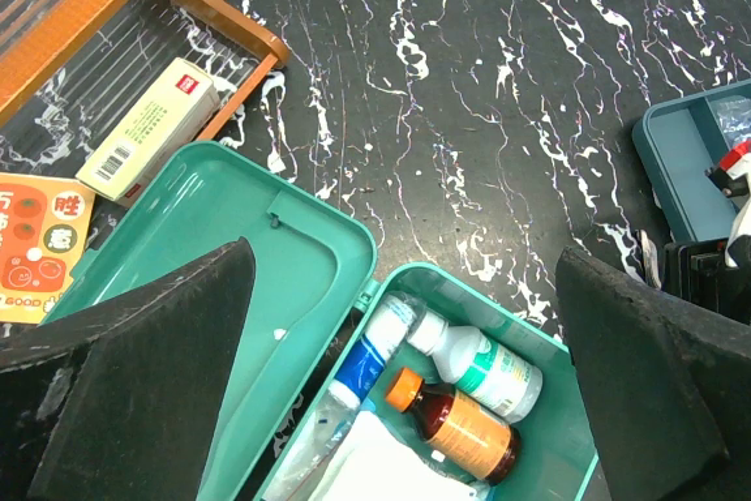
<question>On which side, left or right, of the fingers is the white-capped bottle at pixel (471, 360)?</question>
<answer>right</answer>
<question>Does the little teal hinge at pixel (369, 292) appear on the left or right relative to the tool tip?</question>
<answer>left</answer>
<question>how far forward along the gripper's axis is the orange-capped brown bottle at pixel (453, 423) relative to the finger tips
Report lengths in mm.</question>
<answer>23</answer>
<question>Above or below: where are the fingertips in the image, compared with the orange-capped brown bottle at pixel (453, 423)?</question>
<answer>above</answer>
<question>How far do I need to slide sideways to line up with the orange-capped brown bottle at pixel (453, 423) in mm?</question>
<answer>33 to the right</answer>
